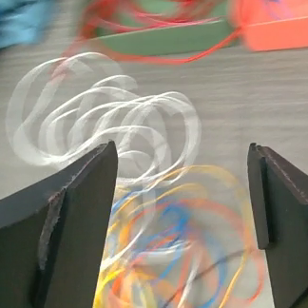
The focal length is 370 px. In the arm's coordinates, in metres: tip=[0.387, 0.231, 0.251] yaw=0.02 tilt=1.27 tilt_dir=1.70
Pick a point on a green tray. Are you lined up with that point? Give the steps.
Green tray: at (160, 41)
Where the gripper would land if lowered straight down: (269, 217)
Error right in the picture ≈ -0.100 m
Error up in the picture ≈ 0.188 m
Picture right, in the arm's axes = (cos(yaw), sin(yaw)) = (cos(0.02), sin(0.02)) = (1.000, 0.020)
Picture up, in the arm's axes = (-sin(yaw), cos(yaw)) = (-0.020, 1.000)
Move = error right × picture right + error up × picture up = -0.100 × (1.000, 0.020) + 0.188 × (-0.020, 1.000) = (-0.104, 0.186) m
New position = tip + move = (0.387, 0.231) + (-0.104, 0.186) = (0.283, 0.417) m
Distance to move = √((-0.104)² + 0.186²) = 0.213 m
Lined up (within 0.02 m)? 0.213 ≥ 0.02, so no
